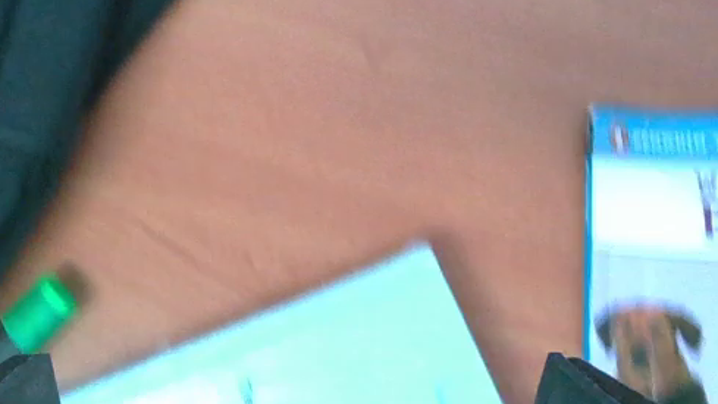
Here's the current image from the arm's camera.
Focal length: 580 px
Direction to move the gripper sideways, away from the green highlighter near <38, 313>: right.
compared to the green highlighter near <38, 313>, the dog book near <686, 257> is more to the right in this shot.
